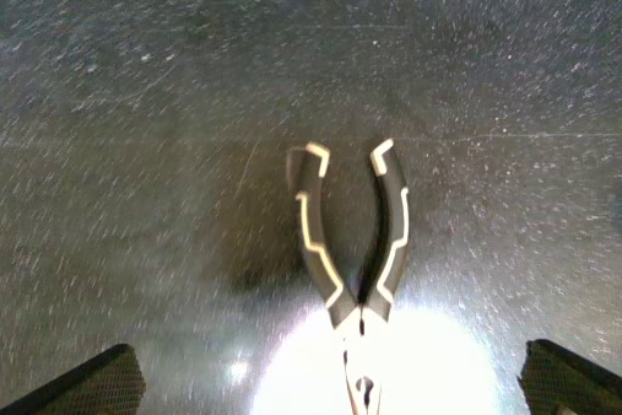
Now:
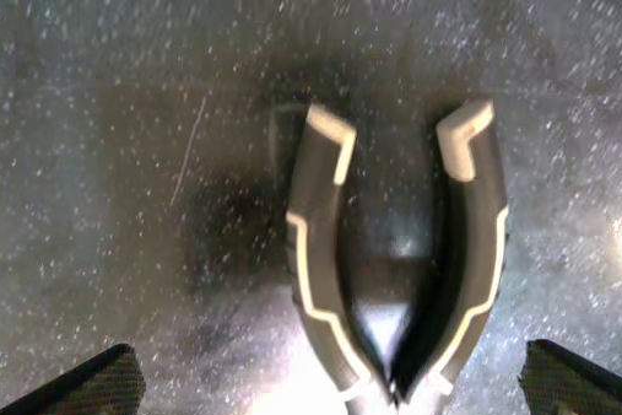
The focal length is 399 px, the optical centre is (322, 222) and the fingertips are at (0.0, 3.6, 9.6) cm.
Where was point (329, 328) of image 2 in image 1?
[319, 256]
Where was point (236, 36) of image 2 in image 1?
[272, 116]
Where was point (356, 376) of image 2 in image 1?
[334, 287]
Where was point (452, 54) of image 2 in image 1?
[374, 122]
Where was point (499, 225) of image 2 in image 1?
[403, 196]
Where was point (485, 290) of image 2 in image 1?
[401, 231]
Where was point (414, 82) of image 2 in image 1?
[357, 135]
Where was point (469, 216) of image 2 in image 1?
[388, 194]
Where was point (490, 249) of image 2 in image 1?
[400, 209]
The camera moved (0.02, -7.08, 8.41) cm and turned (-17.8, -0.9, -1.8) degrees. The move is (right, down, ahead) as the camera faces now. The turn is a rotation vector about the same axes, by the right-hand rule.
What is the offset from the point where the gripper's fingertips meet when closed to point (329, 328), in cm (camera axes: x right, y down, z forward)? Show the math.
Same point in image 1: (319, 256)
Lens distortion: small
Without the rotation = (319, 256) rotated by (17.8, 0.9, 1.8) degrees = (326, 130)
Disparity in y = 130 - 328 = -198 px
Pixels from centre = 130 - 222 = -92 px
Depth = (focal length * move down - pixels from centre * move ahead) / disparity = (399 * (-7.08) - (-92) * 8.41) / (-198) = (-2824.92 - (-773.72)) / (-198) = -2051.2 / (-198) = 10.4 cm
Right of the camera = (x - centre x) * depth / focal length = (329 - 322) * 10.4 / 399 = 0.2 cm
Down from the camera = (y - centre y) * depth / focal length = (328 - 222) * 10.4 / 399 = 2.8 cm
From the fingertips = (right, down, depth) - fingertips = (0.2, 2.8, 10.4) - (0.0, 3.6, 9.6) = (0.2, -0.8, 0.8) cm
Between the fingers? maybe
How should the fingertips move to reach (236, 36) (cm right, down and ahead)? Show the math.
Same point in image 1: (272, 116)
Lens distortion: small
Without the rotation = (272, 116) rotated by (17.8, 0.9, 1.8) degrees = (277, -35)
Disparity in y = -35 - 36 = -71 px
Pixels from centre = -35 - 222 = -257 px
Depth = (focal length * move down - pixels from centre * move ahead) / disparity = (399 * (-7.08) - (-257) * 8.41) / (-71) = (-2824.92 - (-2161.37)) / (-71) = -663.55 / (-71) = 9.3 cm
Right of the camera = (x - centre x) * depth / focal length = (236 - 322) * 9.3 / 399 = -2.0 cm
Down from the camera = (y - centre y) * depth / focal length = (36 - 222) * 9.3 / 399 = -4.3 cm
From the fingertips = (right, down, depth) - fingertips = (-2.0, -4.3, 9.3) - (0.0, 3.6, 9.6) = (-2.0, -7.9, -0.3) cm
Between the fingers? no
